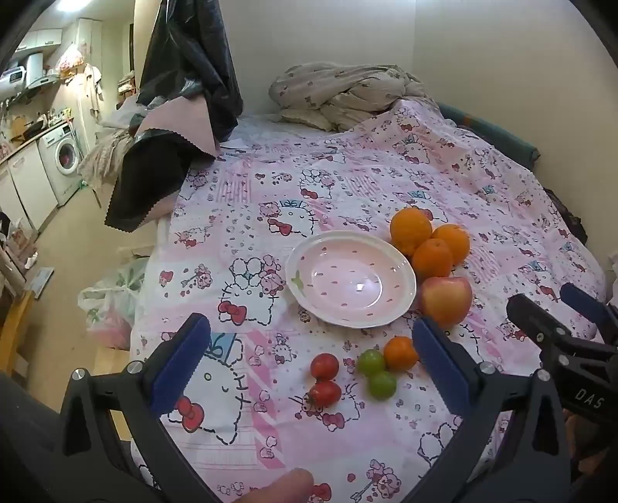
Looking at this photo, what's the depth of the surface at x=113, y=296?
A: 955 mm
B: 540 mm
B
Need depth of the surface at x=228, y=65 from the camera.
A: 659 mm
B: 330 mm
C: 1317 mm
A
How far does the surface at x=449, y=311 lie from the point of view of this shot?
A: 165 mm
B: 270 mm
B
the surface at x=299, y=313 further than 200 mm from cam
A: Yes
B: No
A
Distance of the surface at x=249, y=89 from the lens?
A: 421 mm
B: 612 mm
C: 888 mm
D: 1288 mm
D
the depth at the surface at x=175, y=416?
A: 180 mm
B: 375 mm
A
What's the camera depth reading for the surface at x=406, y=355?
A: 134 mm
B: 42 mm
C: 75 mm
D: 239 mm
D
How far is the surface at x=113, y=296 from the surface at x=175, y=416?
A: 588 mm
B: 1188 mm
A
